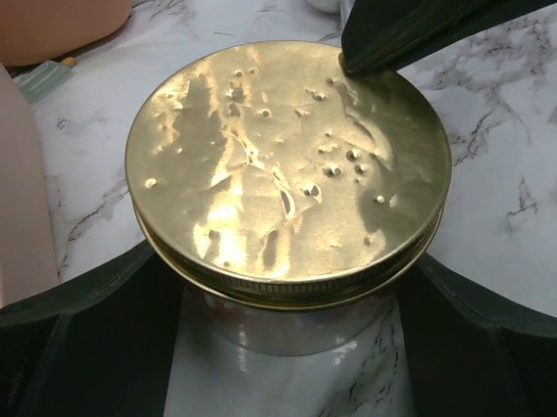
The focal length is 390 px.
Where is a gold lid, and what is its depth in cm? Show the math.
Location: (288, 180)
Opposite edges: (126, 174), (450, 174)
Size in the image = 450 - 126 = 324 px
Real size ≈ 7.6 cm
Depth = focal length · real size / size in the image = 390 · 7.6 / 324 = 9.1 cm
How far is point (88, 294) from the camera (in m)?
0.087
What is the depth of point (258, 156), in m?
0.092
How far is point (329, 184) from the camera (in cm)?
8.9
